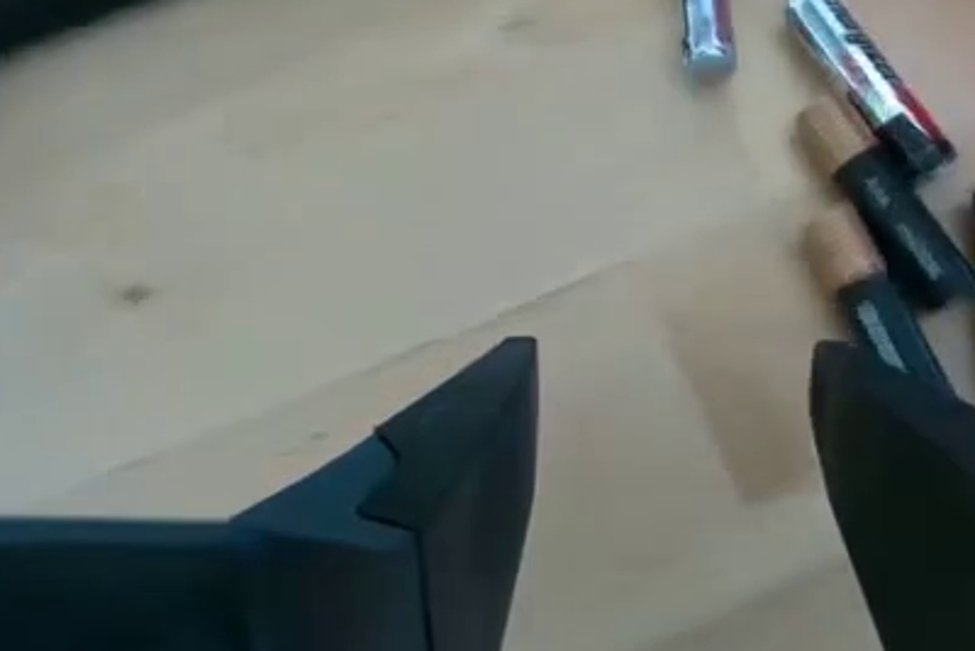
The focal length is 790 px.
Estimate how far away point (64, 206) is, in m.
0.161
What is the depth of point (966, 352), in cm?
13.4
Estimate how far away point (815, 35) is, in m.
0.151
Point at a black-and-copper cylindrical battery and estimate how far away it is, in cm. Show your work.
Pixel: (929, 269)
Edges: (810, 104), (950, 298)
Span in the image = sqrt((950 - 810)^2 + (298 - 104)^2) = 239 px
Actual span ≈ 4.3 cm
Distance from the camera = focal length * actual span / span in the image = 790 * 4.3 / 239 = 14.2 cm
